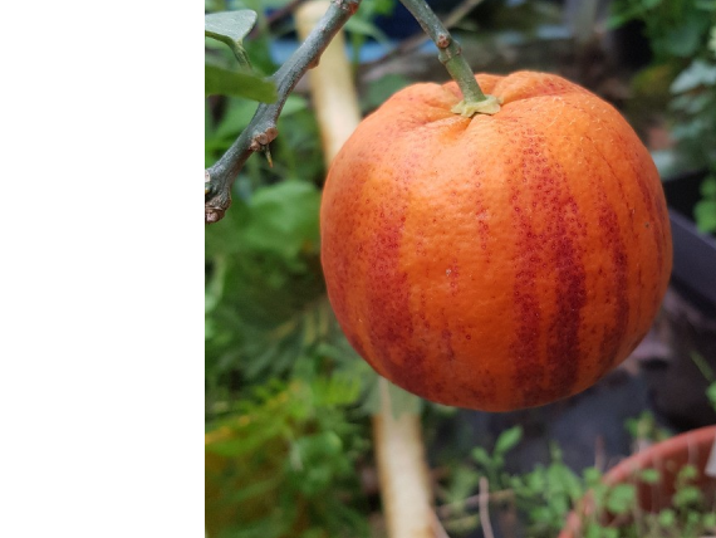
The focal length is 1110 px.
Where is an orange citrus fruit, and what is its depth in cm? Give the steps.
Position in the image: (494, 243)
Endpoints: (323, 250), (670, 235)
Apparent size = sqrt((670 - 323)**2 + (250 - 235)**2) = 347 px
True size ~ 8.1 cm
Distance = focal length * true size / apparent size = 1110 * 8.1 / 347 = 25.9 cm
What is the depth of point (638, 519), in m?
0.53
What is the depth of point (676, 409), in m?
0.67
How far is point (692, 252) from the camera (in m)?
0.71
